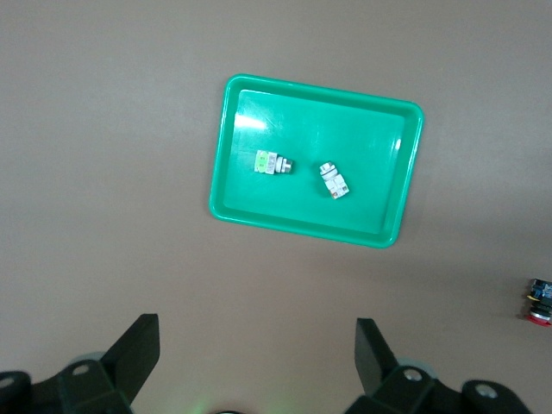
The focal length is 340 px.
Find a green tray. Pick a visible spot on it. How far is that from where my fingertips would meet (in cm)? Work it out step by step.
Where the fingertips would meet: at (257, 337), depth ≈ 16.4 cm
Green tray: at (315, 125), depth ≈ 58.7 cm
Forward = object depth - fingertip depth = 58.7 - 16.4 = 42.3 cm
Right of the fingertips ≈ 7.4 cm
Down from the fingertips ≈ -21.2 cm
Distance = √(forward² + right² + down²) = √(42.3² + 7.4² + (-21.2)²) = 47.9 cm
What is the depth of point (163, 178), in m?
0.616
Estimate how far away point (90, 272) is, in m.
0.652
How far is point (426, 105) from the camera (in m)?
0.573
